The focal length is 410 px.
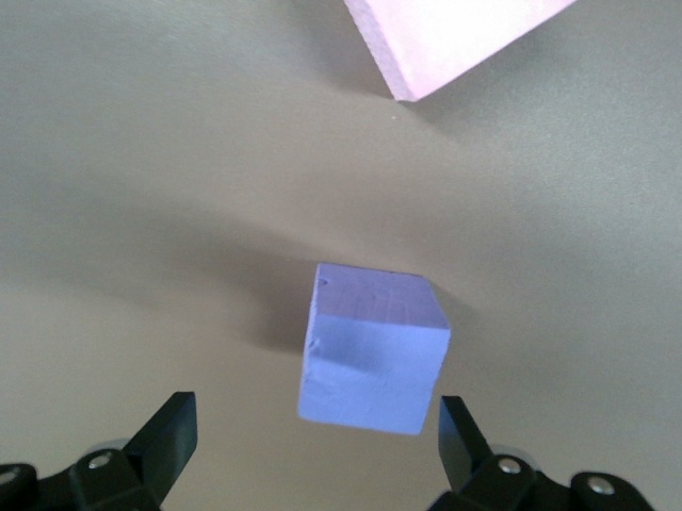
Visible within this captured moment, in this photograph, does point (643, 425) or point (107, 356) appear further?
point (643, 425)

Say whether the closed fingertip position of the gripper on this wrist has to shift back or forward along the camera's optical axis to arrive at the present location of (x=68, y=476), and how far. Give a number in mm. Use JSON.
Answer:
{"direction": "back", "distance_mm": 63}

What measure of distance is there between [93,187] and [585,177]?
24.6 centimetres

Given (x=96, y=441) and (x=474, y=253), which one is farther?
(x=96, y=441)

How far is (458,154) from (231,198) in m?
0.114

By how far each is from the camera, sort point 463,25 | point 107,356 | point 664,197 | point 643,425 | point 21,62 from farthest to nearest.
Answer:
point 643,425 > point 107,356 > point 664,197 > point 21,62 > point 463,25

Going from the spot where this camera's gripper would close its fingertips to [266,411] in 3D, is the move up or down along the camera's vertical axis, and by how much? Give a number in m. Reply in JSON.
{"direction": "down", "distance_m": 0.032}

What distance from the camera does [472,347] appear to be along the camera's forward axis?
0.241m

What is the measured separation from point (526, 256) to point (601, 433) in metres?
0.142

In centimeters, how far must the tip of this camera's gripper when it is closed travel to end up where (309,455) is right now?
12.6

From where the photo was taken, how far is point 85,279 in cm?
22.3

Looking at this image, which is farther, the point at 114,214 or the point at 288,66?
the point at 114,214

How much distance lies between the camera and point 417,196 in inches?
8.17

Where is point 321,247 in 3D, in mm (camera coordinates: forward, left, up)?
(217, 12, 7)

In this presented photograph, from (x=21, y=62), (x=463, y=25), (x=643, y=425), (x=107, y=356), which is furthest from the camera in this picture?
(x=643, y=425)

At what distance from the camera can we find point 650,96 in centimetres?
19.0

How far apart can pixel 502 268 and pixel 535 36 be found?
0.112 meters

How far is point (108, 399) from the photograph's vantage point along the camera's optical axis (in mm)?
253

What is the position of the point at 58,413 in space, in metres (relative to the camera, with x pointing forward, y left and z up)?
(0.257, 0.180, -0.096)

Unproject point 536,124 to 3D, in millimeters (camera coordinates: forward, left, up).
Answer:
(195, -91, 65)

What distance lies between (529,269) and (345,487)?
189 millimetres

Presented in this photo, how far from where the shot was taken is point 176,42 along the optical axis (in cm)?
18.1

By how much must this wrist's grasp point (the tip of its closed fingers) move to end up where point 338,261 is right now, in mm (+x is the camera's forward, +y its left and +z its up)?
(56, -7, 62)

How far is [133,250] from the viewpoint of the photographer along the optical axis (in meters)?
0.217

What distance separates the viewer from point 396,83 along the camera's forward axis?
0.514 ft

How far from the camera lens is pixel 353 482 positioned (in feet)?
0.919

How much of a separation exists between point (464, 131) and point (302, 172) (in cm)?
8.0
